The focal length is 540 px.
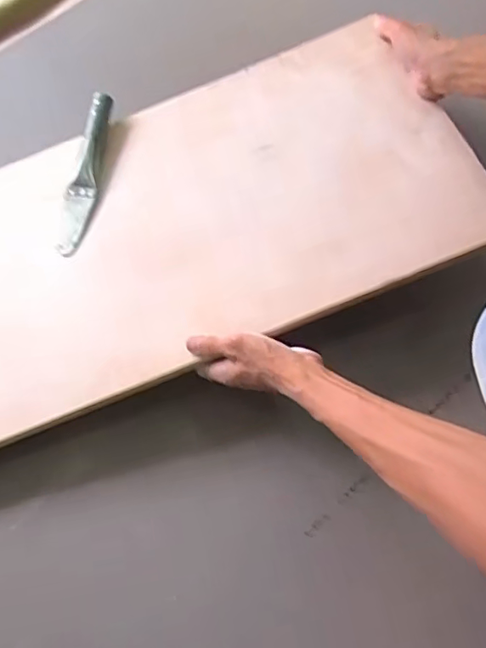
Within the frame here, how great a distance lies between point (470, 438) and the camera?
1.211 feet

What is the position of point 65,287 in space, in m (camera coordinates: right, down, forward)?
(-0.199, -0.040, 0.606)

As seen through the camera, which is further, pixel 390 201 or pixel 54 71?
pixel 54 71

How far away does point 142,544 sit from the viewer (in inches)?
21.60

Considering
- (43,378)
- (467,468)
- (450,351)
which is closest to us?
(467,468)

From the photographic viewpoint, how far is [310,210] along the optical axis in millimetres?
626

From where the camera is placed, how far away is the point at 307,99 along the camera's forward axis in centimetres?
69.2

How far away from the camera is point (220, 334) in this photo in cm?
56.4

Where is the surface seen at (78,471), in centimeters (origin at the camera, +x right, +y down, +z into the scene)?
(-18.3, 16.4, 58.6)

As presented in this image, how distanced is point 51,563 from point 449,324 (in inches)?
20.15

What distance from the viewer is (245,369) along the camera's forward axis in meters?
0.517

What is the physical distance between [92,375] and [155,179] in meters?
0.250

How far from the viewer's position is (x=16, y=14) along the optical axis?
87.1cm

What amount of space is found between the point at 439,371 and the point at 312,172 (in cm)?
27.8

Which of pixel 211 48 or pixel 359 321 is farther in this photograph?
pixel 211 48

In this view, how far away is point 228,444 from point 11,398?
239 mm

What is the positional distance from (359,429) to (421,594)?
24.1 centimetres

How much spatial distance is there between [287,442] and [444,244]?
268mm

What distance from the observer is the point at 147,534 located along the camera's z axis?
1.814 feet

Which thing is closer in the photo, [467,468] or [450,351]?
[467,468]

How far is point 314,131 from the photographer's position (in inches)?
26.58

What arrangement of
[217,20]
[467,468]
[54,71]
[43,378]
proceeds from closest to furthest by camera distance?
[467,468] < [43,378] < [54,71] < [217,20]

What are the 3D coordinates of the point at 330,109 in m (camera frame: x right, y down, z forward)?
(0.106, -0.260, 0.682)
